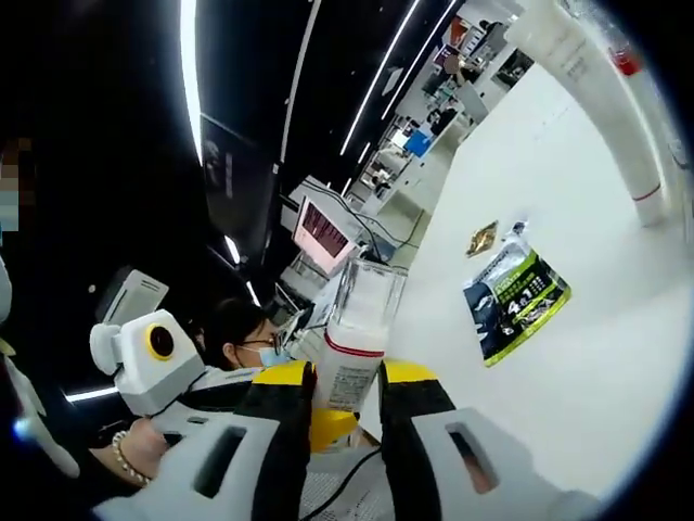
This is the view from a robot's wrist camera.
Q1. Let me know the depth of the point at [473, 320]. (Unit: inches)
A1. 10.2 in

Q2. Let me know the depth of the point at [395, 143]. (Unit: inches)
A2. 213.1 in

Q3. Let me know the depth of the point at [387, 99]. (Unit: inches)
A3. 191.7 in

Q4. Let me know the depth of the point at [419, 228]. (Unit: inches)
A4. 140.4 in

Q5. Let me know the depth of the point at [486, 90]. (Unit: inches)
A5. 52.3 in

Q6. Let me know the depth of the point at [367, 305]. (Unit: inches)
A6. 3.8 in

